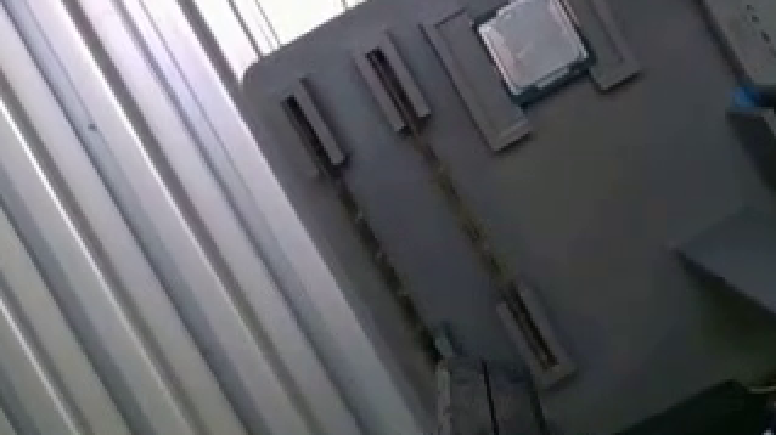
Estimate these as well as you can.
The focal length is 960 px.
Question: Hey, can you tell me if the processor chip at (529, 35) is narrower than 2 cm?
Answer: no

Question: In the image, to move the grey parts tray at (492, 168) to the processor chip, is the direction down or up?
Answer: up

